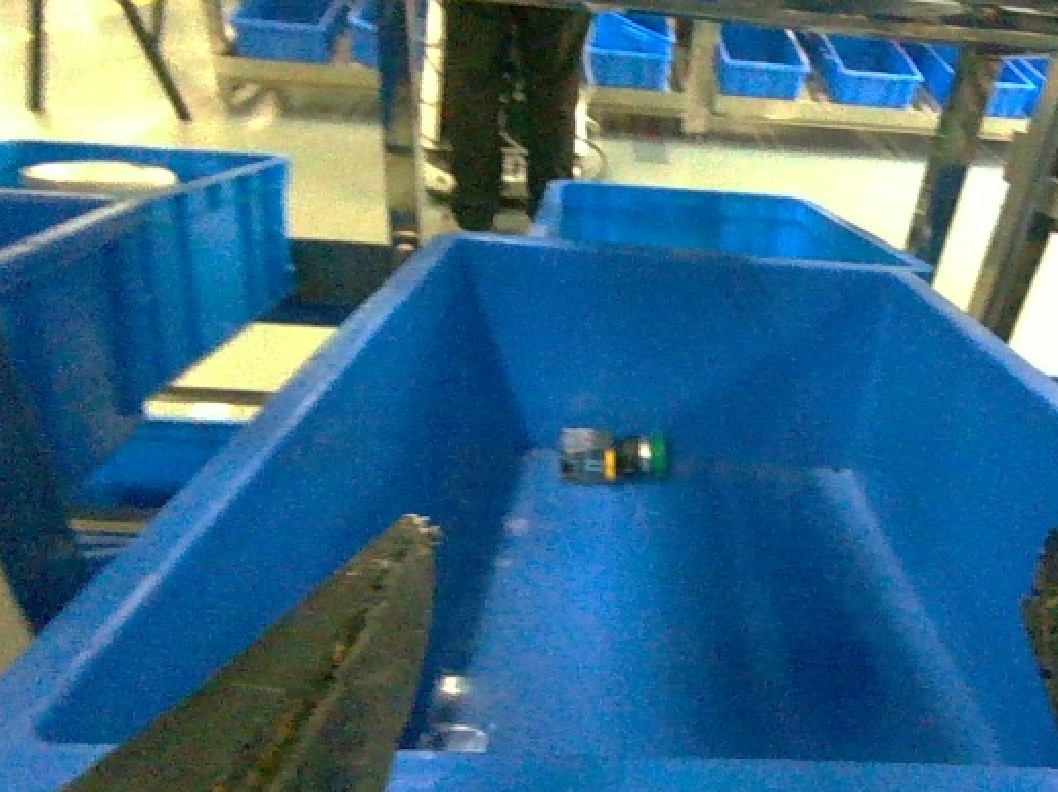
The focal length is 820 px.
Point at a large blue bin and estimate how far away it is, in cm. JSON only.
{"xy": [582, 211], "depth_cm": 101.3}
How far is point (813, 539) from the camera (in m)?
0.57
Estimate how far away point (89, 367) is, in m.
0.56
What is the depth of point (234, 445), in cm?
28.4
